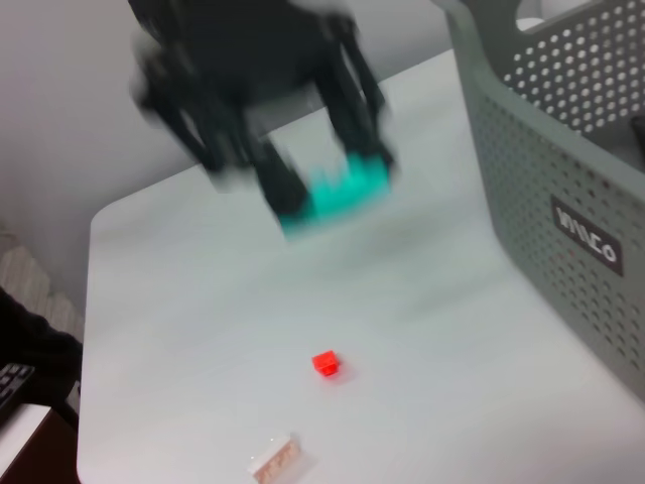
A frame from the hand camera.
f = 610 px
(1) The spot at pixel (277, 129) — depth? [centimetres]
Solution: 74.3 cm
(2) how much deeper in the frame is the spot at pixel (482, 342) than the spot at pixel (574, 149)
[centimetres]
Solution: 13.5 cm
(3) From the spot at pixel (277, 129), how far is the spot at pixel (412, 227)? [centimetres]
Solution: 29.2 cm
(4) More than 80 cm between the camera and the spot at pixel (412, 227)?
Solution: No
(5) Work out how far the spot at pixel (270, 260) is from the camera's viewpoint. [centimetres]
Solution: 54.7 cm
